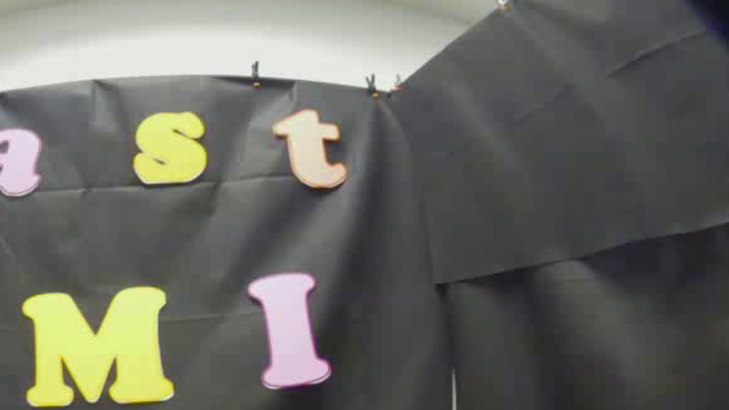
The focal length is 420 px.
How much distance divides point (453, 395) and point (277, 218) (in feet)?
2.304

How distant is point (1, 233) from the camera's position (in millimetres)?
658

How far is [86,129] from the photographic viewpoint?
86.2cm

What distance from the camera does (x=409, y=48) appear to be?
1.785 metres

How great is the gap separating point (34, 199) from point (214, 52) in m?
0.755

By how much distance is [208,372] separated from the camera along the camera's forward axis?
2.444 feet

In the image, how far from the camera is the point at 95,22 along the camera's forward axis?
1.244 meters

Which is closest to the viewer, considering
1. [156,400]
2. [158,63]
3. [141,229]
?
[156,400]

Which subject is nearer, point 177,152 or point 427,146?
point 177,152

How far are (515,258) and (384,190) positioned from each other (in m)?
0.427

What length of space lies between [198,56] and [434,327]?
44.05 inches

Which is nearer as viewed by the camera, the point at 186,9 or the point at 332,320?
the point at 332,320

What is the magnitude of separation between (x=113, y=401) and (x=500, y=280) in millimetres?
917

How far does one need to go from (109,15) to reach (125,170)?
100.1cm

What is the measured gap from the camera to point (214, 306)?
0.819 meters

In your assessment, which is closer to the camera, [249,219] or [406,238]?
[249,219]

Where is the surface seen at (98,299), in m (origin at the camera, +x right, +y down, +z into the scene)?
(-0.565, 0.213, 0.709)

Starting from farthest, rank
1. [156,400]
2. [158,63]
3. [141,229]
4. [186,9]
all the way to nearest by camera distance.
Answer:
[186,9]
[158,63]
[141,229]
[156,400]

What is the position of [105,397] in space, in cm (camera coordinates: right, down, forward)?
(-52.1, 44.6, 62.0)

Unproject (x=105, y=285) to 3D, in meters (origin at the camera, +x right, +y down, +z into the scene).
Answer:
(-0.555, 0.181, 0.732)

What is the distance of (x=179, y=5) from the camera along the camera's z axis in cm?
144.1

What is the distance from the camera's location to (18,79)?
2.773 feet

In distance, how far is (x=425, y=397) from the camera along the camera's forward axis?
94.8cm
